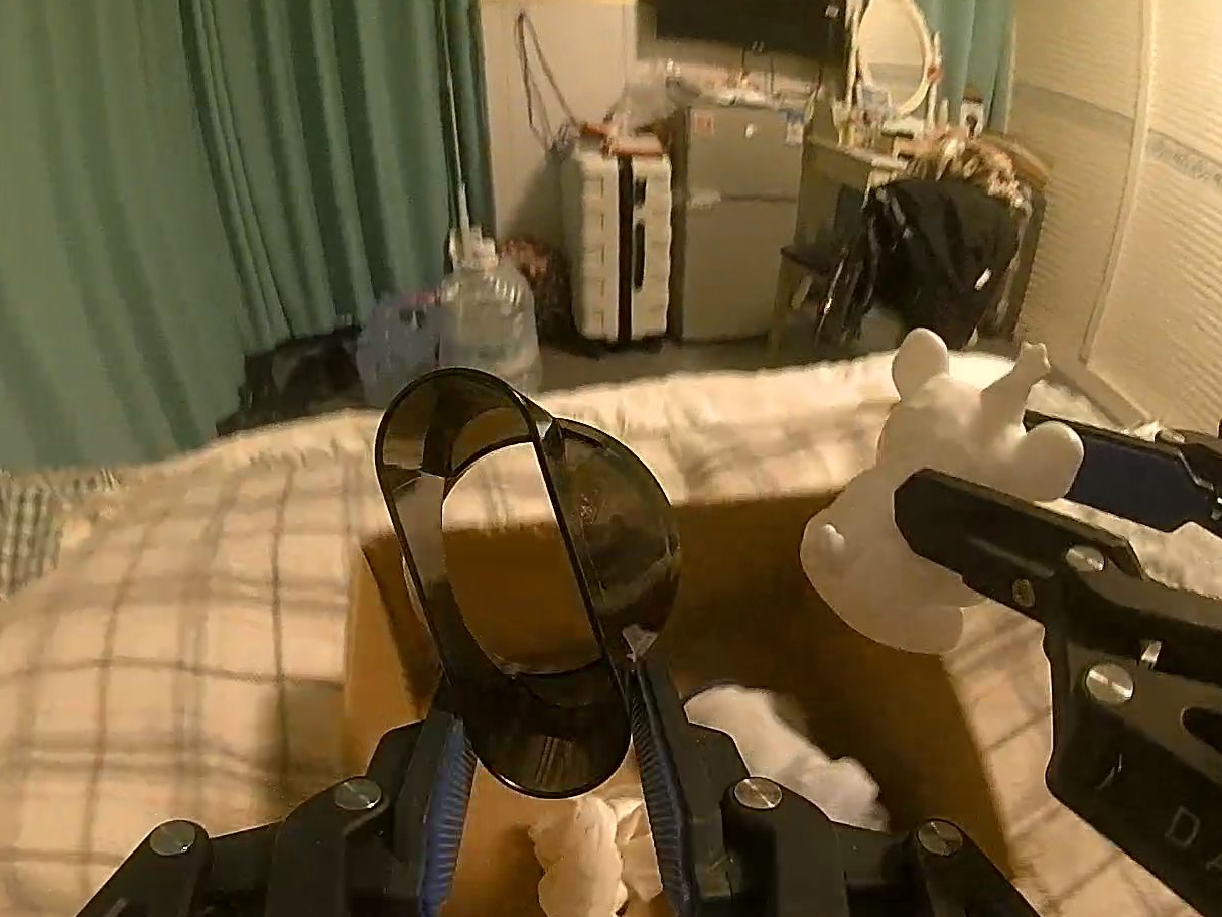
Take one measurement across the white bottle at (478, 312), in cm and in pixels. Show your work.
Physical size ≈ 23.6 cm
Edge pixels: (442, 314), (534, 311)
Size in pixels = √((534 − 442)² + (314 − 311)²) = 92 px
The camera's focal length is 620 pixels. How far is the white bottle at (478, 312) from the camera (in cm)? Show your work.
Depth = focal length × physical size ÷ size in pixels = 620 × 23.6 ÷ 92 = 159.0 cm
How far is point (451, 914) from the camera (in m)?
0.224
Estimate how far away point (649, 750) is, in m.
0.095
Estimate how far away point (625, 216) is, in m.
1.558
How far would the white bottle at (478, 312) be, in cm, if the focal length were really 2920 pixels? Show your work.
Depth = focal length × physical size ÷ size in pixels = 2920 × 23.6 ÷ 92 = 749.0 cm
